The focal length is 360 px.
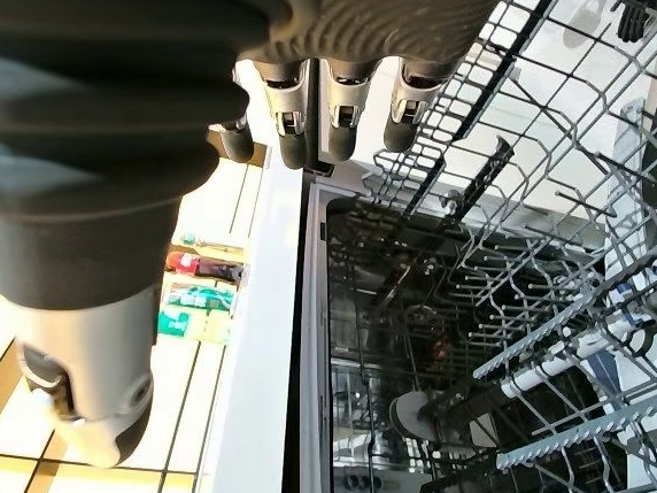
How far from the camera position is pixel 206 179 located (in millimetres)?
63

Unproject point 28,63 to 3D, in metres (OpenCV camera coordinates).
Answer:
(-0.034, -0.021, 0.039)

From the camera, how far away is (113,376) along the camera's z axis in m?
0.07

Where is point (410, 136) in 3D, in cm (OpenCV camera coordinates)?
(3.6, -4.9, 16.5)

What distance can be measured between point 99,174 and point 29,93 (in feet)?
0.04

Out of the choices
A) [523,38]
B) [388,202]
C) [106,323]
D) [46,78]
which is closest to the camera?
[46,78]

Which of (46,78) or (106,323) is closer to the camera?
(46,78)

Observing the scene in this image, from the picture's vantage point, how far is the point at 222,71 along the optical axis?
5.7cm

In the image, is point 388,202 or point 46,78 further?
point 388,202

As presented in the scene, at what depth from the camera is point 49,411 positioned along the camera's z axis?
6.9cm

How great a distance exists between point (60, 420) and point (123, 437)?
0.02 m

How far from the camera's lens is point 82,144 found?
0.05 meters

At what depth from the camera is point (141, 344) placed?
0.239ft

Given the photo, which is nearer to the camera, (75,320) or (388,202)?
(75,320)

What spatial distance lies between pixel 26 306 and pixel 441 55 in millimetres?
99

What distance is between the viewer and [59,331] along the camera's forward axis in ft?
0.20

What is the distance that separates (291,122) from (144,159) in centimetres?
11.2

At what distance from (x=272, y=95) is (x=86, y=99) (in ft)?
0.34

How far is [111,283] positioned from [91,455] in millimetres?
52

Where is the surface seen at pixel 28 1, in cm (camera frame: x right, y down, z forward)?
(-3.1, -2.6, 3.6)

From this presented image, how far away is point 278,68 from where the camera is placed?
0.379ft

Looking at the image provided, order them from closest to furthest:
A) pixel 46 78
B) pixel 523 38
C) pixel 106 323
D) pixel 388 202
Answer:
pixel 46 78
pixel 106 323
pixel 523 38
pixel 388 202

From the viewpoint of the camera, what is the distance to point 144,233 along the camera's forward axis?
0.194 feet
